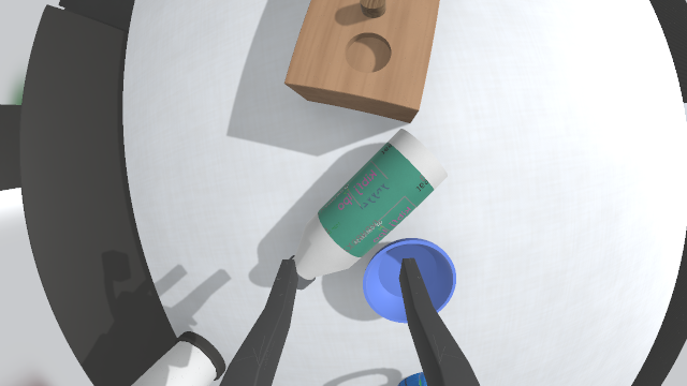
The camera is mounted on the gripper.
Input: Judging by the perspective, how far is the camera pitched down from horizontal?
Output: 78 deg
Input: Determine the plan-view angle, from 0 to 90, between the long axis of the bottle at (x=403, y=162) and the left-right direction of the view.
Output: 45 deg
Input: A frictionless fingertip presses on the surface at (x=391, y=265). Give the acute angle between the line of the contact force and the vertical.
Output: 0 deg
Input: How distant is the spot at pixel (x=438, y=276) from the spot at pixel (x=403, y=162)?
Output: 4.8in
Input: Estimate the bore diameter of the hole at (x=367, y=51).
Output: 1.3in
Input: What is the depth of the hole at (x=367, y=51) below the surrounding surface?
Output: 0.3in
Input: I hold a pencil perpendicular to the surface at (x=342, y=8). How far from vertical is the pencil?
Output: 0 deg
